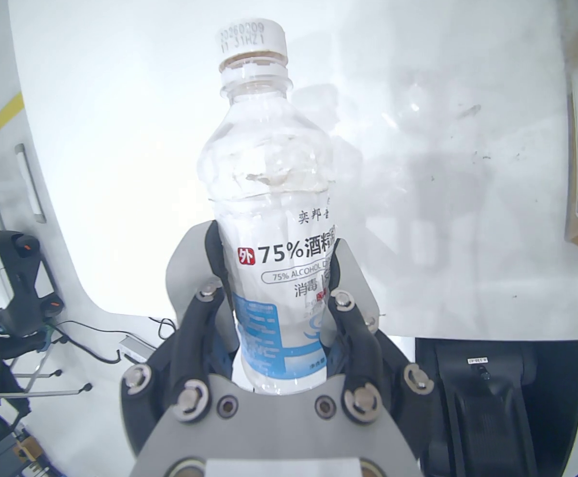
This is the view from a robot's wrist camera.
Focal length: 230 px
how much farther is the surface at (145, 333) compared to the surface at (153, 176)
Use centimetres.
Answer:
102.5
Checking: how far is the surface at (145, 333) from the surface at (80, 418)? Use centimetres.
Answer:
178.8
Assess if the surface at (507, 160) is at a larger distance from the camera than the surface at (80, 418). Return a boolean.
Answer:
False
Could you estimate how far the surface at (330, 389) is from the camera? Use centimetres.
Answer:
6.1
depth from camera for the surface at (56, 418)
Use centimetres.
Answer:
213.5
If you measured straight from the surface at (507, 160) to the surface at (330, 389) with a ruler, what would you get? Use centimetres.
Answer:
15.7
